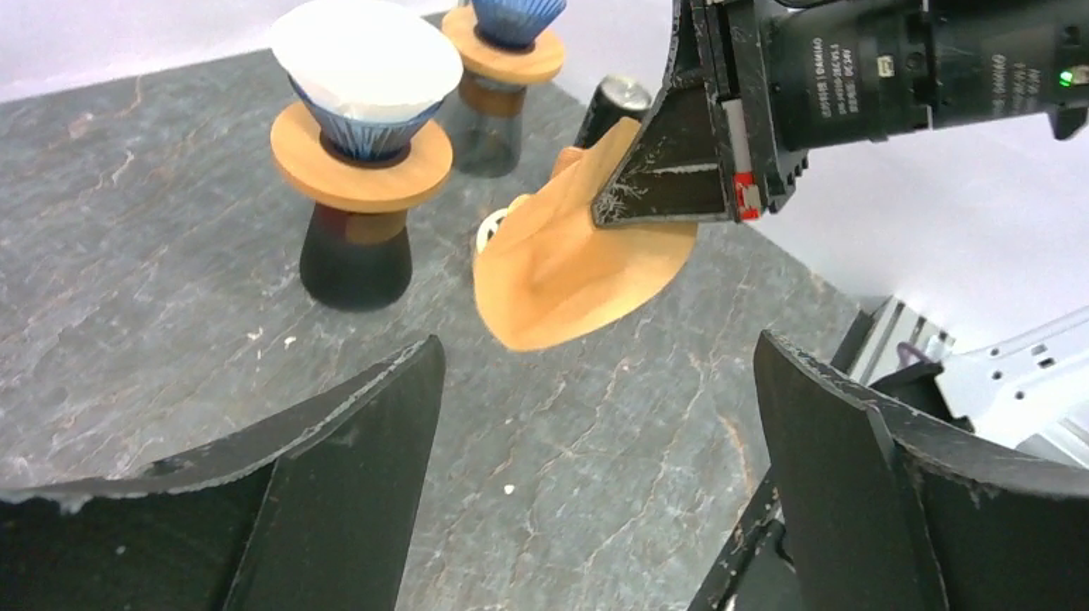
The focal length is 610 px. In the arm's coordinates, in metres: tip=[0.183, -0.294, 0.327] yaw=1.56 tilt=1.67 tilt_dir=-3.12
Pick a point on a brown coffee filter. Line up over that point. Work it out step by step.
Brown coffee filter: pixel (571, 280)
Going straight down, the gripper lands: below the image
Error right in the image: about 0.011 m
Error up in the image: about 0.106 m
Image right, in the arm's axes = (cos(yaw), sin(yaw)) = (cos(1.56), sin(1.56)) = (0.011, 1.000)
Image up, in the arm's axes = (-sin(yaw), cos(yaw)) = (-1.000, 0.011)
Move = error right * image right + error up * image up = 0.011 * (0.011, 1.000) + 0.106 * (-1.000, 0.011) = (-0.106, 0.012) m
Target = tip + move = (0.183, -0.294) + (-0.106, 0.012) = (0.077, -0.282) m
Length of the move = sqrt((-0.106)^2 + 0.012^2) = 0.107 m
Lined up already (within 0.02 m)? 0.107 >= 0.02, so no
